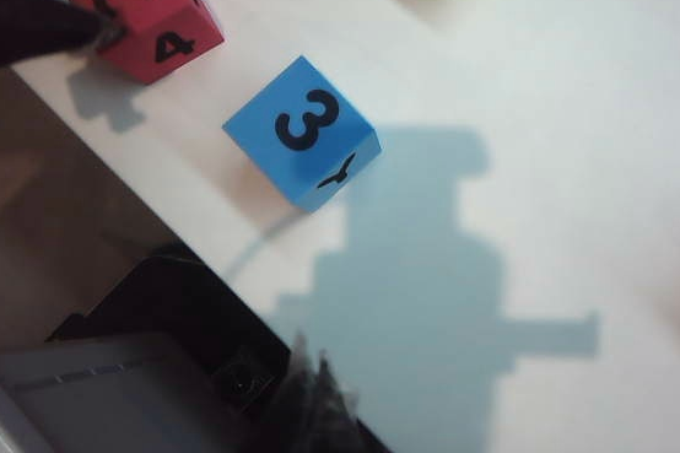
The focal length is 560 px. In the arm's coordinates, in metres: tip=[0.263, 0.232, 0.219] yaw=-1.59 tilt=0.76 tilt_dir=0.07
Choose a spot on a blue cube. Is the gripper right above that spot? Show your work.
Blue cube: at (307, 139)
Where the gripper would land: (381, 306)
Error right in the image ≈ -0.031 m
Error up in the image ≈ 0.074 m
Image right, in the arm's axes = (cos(yaw), sin(yaw)) = (cos(-1.59), sin(-1.59)) = (-0.019, -1.000)
Image up, in the arm's axes = (-sin(yaw), cos(yaw)) = (1.000, -0.019)
Move = error right · image right + error up · image up = -0.031 · (-0.019, -1.000) + 0.074 · (1.000, -0.019) = (0.075, 0.030) m
Target = tip + move = (0.263, 0.232) + (0.075, 0.030) = (0.338, 0.262) m
Distance to move = √(0.075² + 0.030²) = 0.081 m
Lined up (within 0.02 m)? 0.081 ≥ 0.02, so no
